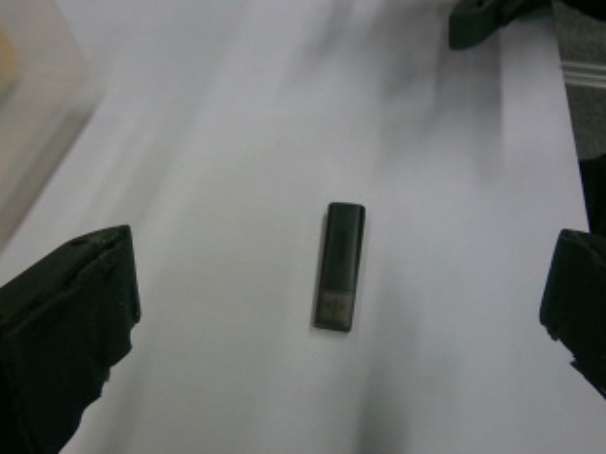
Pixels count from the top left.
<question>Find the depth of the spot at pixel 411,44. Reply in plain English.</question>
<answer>27.0 centimeters from the camera.</answer>
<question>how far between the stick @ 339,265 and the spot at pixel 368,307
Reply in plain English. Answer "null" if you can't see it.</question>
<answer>~2.2 centimeters</answer>
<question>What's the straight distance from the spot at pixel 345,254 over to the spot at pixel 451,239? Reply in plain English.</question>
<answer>Best guess: 5.3 centimeters.</answer>
